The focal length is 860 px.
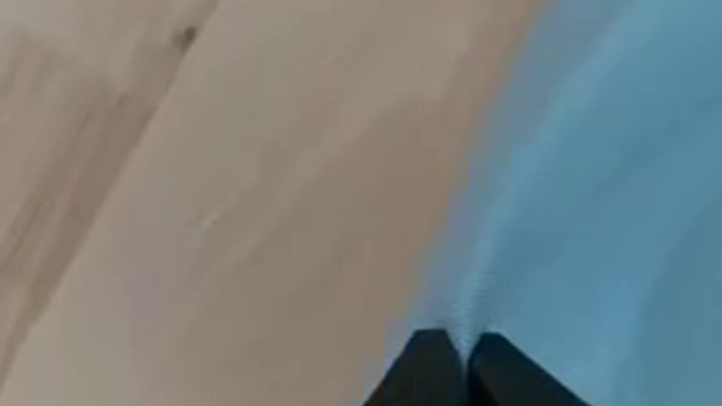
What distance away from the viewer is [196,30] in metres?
0.170

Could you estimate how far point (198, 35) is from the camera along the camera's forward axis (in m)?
0.170

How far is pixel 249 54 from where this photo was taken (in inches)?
6.61

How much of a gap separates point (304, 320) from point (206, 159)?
0.037 metres

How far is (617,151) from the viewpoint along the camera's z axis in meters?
0.153

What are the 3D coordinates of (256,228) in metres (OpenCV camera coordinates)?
(-0.020, 0.005, 0.166)

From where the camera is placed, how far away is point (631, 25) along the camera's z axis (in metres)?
0.152

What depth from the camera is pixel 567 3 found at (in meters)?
0.159

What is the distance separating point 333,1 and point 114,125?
0.049m

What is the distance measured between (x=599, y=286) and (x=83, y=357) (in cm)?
10.1

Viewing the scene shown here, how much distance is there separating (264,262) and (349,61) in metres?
0.042

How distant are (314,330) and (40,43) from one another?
0.079 metres

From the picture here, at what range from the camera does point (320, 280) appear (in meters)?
0.164

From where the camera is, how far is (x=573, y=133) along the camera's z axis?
15.3 cm

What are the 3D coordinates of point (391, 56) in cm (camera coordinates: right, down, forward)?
(0.6, -2.8, 16.4)

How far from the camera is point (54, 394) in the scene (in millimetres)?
170

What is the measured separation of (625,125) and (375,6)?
0.170 feet

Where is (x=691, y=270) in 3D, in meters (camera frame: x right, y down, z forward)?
(0.061, 0.012, 0.154)
